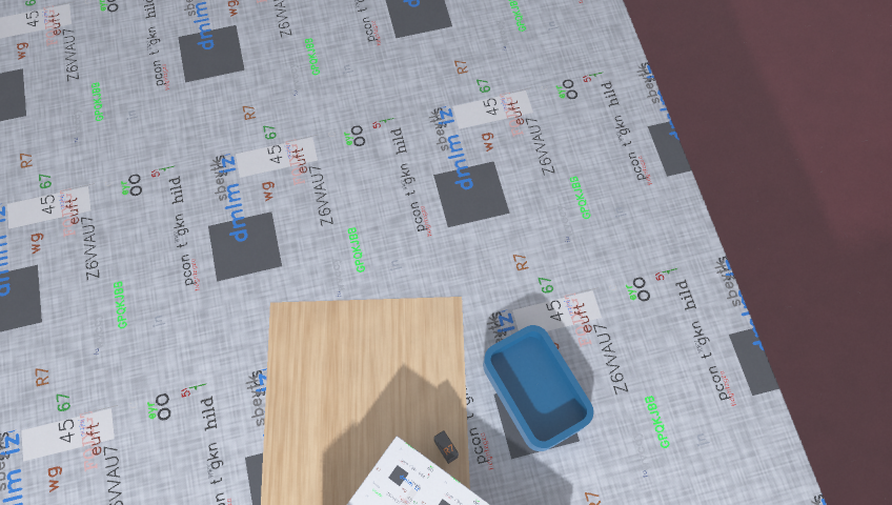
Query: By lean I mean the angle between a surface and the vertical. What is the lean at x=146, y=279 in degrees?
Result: 90 degrees.
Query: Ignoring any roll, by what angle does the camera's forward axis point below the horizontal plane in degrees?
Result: 69 degrees.
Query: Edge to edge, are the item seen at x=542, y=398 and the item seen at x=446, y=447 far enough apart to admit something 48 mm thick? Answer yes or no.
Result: Yes.
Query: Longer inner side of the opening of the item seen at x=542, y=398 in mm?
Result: 126 mm.
